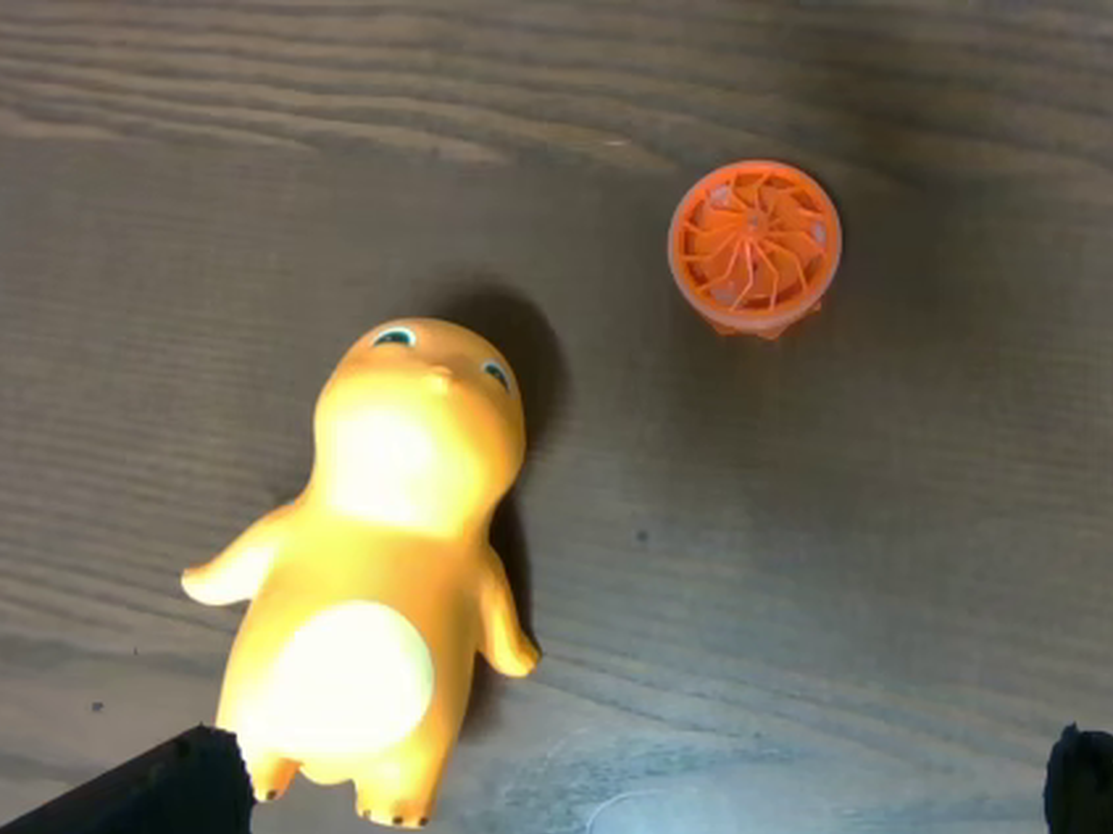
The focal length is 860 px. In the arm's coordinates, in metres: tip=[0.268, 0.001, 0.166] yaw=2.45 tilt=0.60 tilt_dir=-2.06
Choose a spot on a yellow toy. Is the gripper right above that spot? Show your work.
Yellow toy: at (364, 569)
Going straight down, the gripper lands at: (709, 656)
Error right in the image ≈ -0.089 m
Error up in the image ≈ 0.025 m
Image right, in the arm's axes = (cos(yaw), sin(yaw)) = (cos(2.45), sin(2.45)) = (-0.770, 0.638)
Image up, in the arm's axes = (-sin(yaw), cos(yaw)) = (-0.638, -0.770)
Move = error right × image right + error up × image up = -0.089 × (-0.770, 0.638) + 0.025 × (-0.638, -0.770) = (0.053, -0.076) m
Goal = tip + move = (0.268, 0.001) + (0.053, -0.076) = (0.321, -0.075) m
Length of the move = √(0.053² + (-0.076)²) = 0.093 m
Lined up (within 0.02 m)? 0.093 ≥ 0.02, so no
